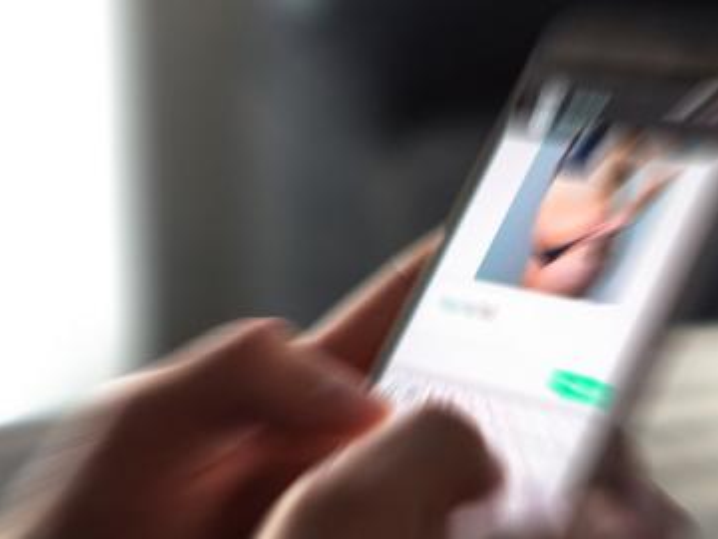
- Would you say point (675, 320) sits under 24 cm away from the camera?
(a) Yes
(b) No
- (b) No
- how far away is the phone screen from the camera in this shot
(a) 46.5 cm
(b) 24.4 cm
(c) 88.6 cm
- (a) 46.5 cm
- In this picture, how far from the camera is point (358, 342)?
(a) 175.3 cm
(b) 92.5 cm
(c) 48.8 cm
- (c) 48.8 cm
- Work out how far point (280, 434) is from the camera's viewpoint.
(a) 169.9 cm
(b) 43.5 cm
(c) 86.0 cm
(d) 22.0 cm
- (b) 43.5 cm
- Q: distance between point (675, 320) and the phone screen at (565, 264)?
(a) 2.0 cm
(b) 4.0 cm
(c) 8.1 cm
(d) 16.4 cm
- (b) 4.0 cm
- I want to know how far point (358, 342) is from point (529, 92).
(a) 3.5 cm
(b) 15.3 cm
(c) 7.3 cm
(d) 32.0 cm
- (c) 7.3 cm
